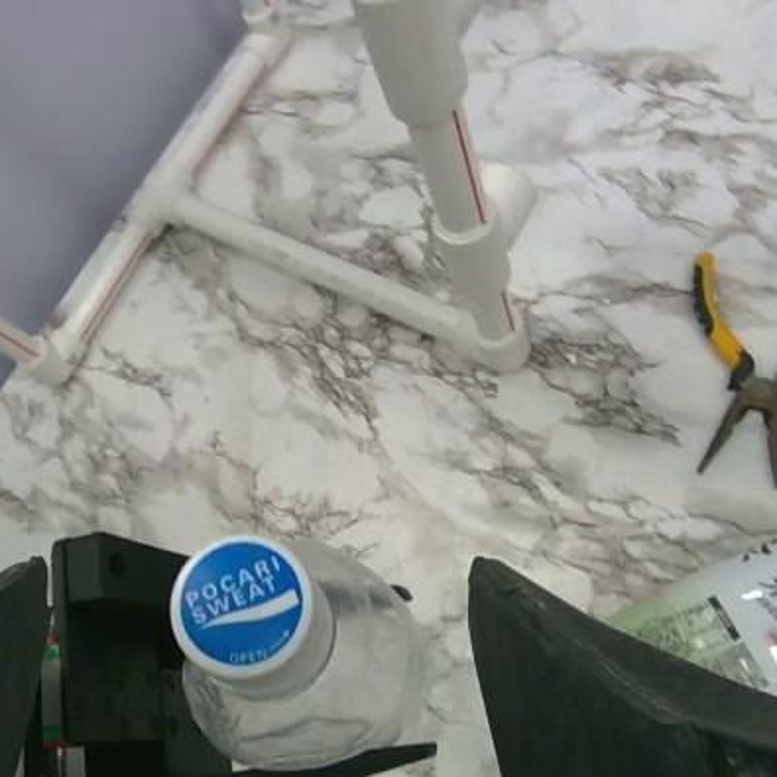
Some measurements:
Input: Which side of the yellow-handled pliers at <762, 394>, left or right, should a spoon go if it must sit between the yellow-handled pliers at <762, 394> and the white cap at <250, 618> in the picture?
Output: Left
Input: A person facing the same way as the camera: which side of the yellow-handled pliers at <762, 394> is the white cap at <250, 618> on for them, left or right?
Output: Left
